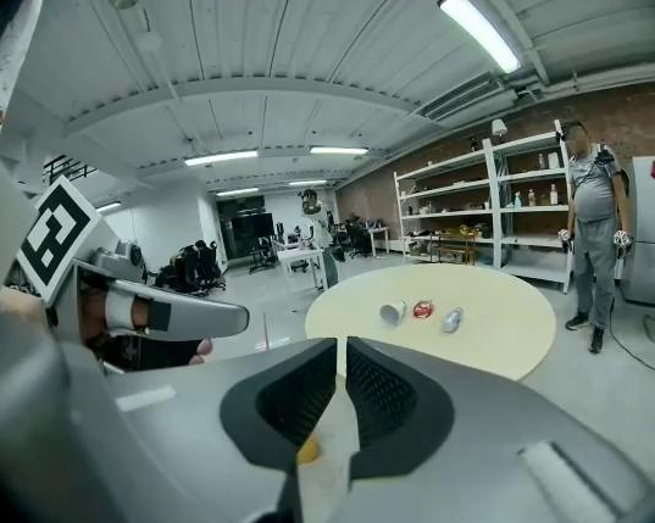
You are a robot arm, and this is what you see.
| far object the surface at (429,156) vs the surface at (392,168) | the surface at (392,168) |
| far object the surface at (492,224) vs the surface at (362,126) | the surface at (362,126) |
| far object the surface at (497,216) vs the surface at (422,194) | the surface at (422,194) |
